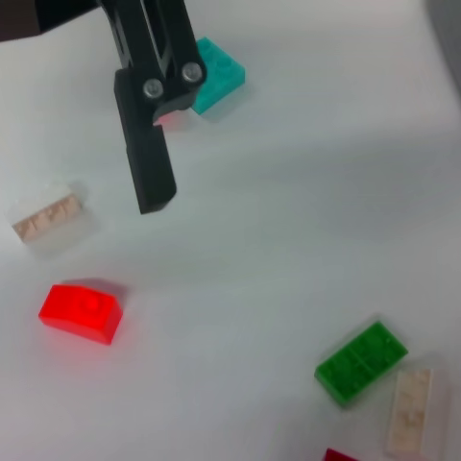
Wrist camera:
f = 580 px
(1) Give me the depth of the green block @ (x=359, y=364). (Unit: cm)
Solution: Somewhere near 22.2 cm.
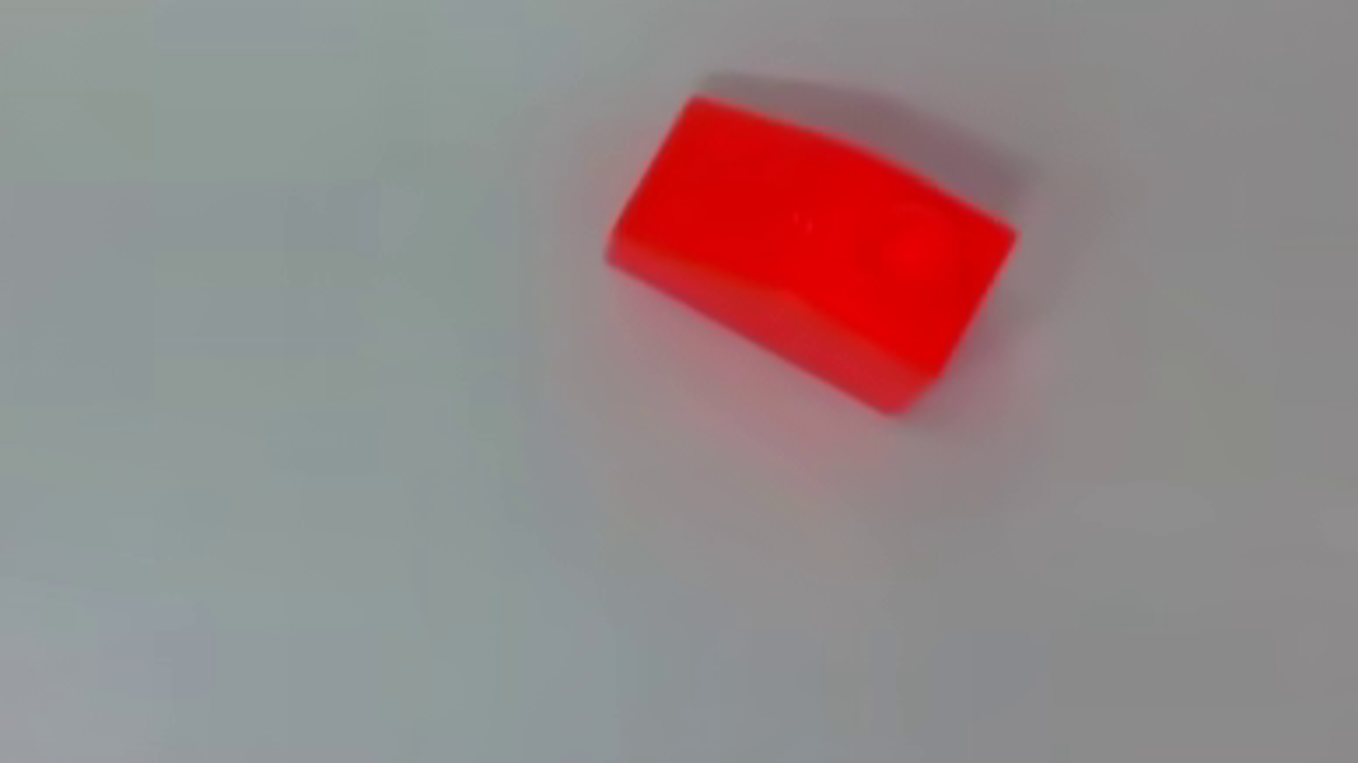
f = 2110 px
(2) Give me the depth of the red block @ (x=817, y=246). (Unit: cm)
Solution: Somewhere near 18.7 cm.
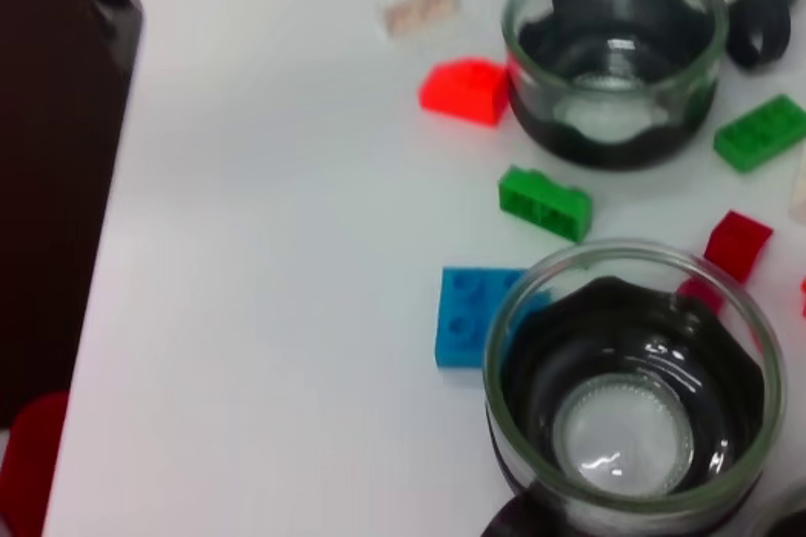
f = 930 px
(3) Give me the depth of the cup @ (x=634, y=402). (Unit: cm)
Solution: Somewhere near 27.3 cm.
